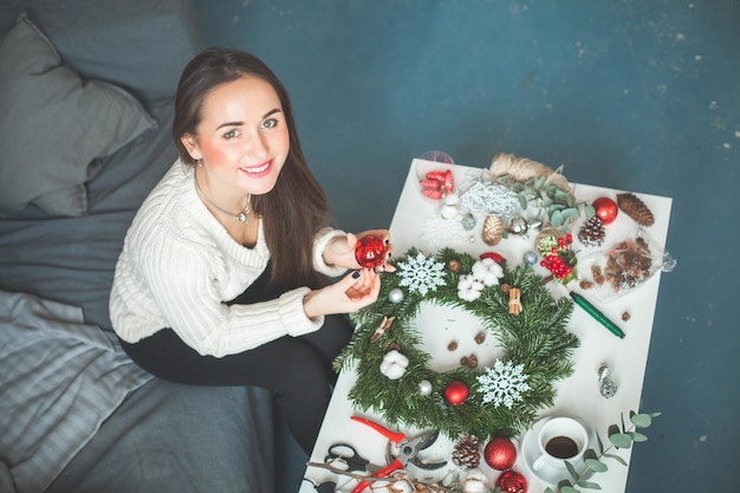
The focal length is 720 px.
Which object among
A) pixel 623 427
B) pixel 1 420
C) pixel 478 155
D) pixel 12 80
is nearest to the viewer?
pixel 623 427

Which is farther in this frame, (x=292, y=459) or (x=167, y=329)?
(x=292, y=459)

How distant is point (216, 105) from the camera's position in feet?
4.01

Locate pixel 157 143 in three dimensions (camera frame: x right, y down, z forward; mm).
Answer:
(-605, -293, 2049)

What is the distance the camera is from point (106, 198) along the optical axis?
1.93 m

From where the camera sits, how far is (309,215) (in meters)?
1.52

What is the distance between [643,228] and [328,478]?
82cm

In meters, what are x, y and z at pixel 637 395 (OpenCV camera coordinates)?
(0.48, 0.26, 1.28)

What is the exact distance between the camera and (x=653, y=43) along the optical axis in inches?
97.6

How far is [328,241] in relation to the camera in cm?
157

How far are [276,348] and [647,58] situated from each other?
1.70 m

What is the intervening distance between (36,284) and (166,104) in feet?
2.21

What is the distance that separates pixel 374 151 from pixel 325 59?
47 centimetres

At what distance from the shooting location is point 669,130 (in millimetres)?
2303

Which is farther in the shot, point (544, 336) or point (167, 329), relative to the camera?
point (167, 329)

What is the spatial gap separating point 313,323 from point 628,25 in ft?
5.86

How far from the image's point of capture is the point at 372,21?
268cm

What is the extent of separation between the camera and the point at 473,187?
5.05 feet

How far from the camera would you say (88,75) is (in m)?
2.05

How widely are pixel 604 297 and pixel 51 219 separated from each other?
1394mm

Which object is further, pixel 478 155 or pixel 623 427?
pixel 478 155

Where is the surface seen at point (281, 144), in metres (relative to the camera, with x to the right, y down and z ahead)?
(-0.16, -0.18, 1.30)

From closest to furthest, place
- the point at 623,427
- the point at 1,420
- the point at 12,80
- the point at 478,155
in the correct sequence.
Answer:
the point at 623,427, the point at 1,420, the point at 12,80, the point at 478,155
